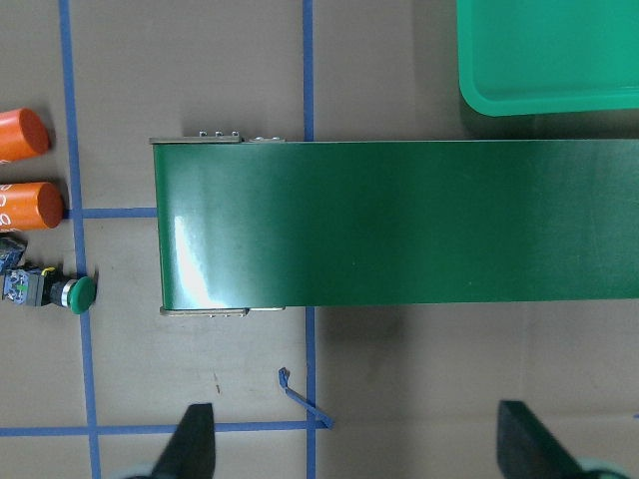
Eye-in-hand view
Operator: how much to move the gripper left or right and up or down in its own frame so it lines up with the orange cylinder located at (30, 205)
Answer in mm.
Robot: Move the gripper 285 millimetres left and 63 millimetres up.
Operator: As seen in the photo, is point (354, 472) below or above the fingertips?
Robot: In the photo, point (354, 472) is below the fingertips.
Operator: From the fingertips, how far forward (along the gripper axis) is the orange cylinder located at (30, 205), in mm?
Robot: 279 millimetres along the approach axis.
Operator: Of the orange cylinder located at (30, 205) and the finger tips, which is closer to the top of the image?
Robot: The orange cylinder located at (30, 205) is nearer the top of the image than the finger tips.
